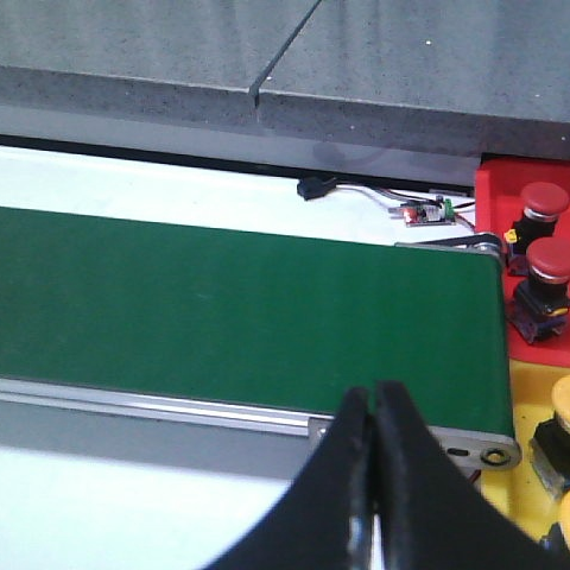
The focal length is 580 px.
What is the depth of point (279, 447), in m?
0.38
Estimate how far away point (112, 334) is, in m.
0.35
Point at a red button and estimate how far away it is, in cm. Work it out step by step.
Position in the image: (546, 198)
Endpoints: (520, 193), (568, 203)
Apparent size = √((568 − 520)² + (203 − 193)²) = 49 px
True size ≈ 3.6 cm
Distance from the camera = focal length × true size / apparent size = 580 × 3.6 / 49 = 42.6 cm
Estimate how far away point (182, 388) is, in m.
0.32
